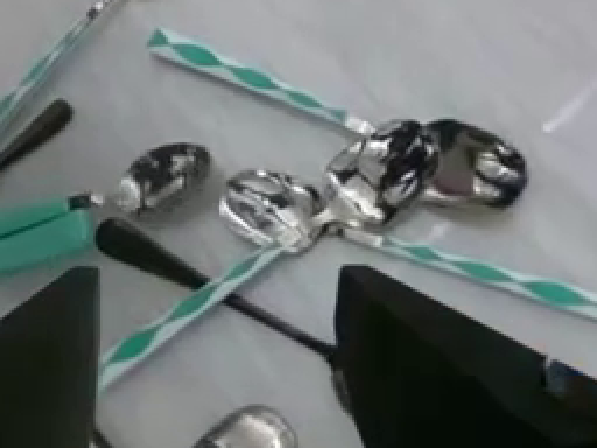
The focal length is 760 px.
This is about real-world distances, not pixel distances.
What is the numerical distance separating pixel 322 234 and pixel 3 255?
0.171 m

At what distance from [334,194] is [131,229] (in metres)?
0.107

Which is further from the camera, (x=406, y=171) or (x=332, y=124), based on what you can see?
(x=332, y=124)

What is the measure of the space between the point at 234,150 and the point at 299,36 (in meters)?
0.068

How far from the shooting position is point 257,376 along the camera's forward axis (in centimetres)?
36.5

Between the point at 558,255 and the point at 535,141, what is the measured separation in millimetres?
51

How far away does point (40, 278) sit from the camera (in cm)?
39.6

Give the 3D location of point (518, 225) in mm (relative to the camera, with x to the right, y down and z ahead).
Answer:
(93, 0, 356)

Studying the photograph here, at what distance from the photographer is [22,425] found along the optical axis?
0.063 m

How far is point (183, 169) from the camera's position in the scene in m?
0.376

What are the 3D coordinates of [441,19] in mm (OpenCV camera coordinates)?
(68, -99, 380)

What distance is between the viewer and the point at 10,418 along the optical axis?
0.200 ft

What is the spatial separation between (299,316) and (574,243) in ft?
0.398

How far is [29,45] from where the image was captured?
425 mm

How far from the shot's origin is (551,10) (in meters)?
0.371

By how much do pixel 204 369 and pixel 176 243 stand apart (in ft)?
0.210

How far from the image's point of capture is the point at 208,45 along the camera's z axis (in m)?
0.402

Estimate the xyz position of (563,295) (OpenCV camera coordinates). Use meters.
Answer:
(0.106, 0.028, 0.343)

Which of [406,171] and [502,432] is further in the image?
[406,171]

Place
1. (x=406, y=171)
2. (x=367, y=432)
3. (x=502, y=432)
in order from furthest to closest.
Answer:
1. (x=406, y=171)
2. (x=367, y=432)
3. (x=502, y=432)

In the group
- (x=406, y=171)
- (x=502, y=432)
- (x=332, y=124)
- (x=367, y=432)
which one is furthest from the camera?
(x=332, y=124)

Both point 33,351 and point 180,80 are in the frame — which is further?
point 180,80

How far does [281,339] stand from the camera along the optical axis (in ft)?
1.200
